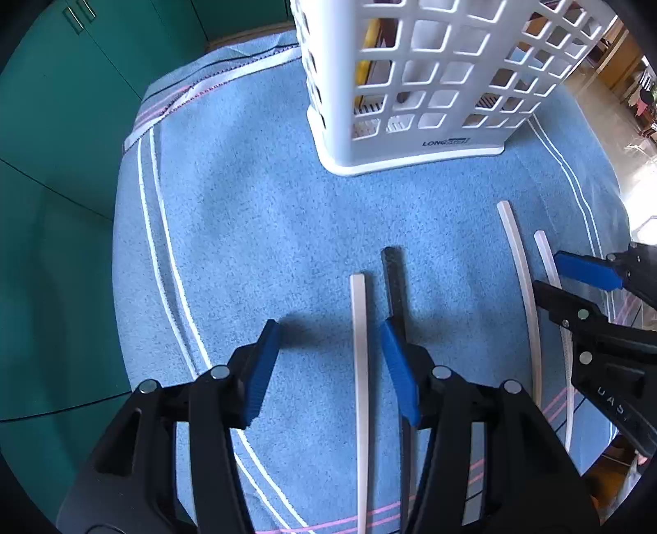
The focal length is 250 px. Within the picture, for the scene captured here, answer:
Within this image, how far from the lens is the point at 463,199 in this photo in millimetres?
137

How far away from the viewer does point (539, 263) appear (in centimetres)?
12.9

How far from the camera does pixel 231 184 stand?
14.1 cm

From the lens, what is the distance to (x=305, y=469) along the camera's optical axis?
0.110 m

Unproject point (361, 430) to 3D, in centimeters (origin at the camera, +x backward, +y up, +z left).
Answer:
(-11.4, -9.2, -1.8)

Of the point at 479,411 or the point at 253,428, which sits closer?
the point at 479,411

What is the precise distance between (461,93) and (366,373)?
14.3 centimetres

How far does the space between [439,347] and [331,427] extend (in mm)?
74

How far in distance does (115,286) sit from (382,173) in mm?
199

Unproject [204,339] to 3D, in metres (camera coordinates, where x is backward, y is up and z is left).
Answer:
(-0.126, -0.045, 0.071)

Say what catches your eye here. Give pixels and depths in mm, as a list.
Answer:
- pale chopstick (359, 349): 123 mm
- black chopstick (394, 283): 130 mm
- white lattice utensil basket (414, 77): 73 mm

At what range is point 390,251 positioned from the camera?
5.25 inches

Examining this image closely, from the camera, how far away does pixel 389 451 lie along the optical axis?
0.111 meters

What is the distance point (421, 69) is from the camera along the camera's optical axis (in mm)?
68

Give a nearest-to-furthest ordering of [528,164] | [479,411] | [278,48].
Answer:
1. [479,411]
2. [528,164]
3. [278,48]

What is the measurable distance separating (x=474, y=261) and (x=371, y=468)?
0.452 feet

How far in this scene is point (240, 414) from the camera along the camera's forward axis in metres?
0.063

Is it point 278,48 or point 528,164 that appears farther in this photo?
point 278,48
